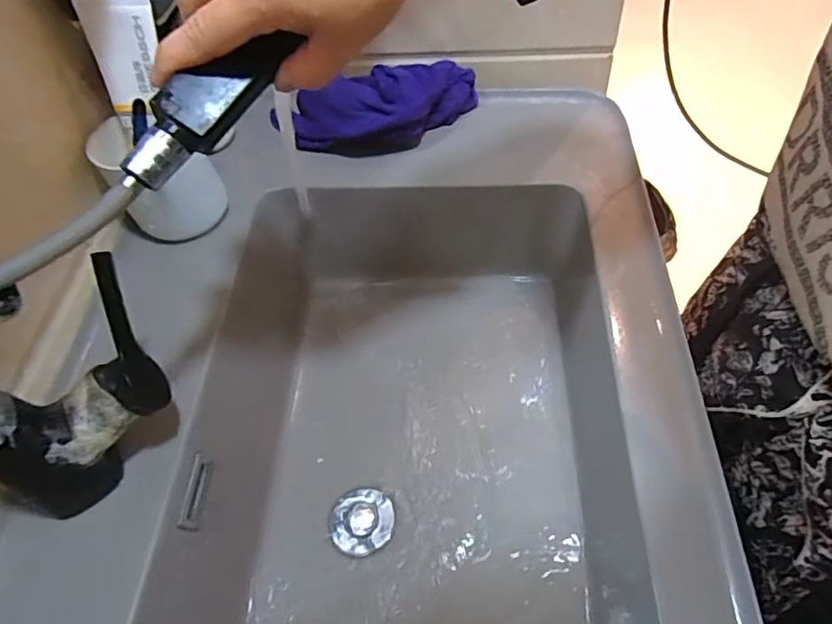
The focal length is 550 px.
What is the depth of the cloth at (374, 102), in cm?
59.6
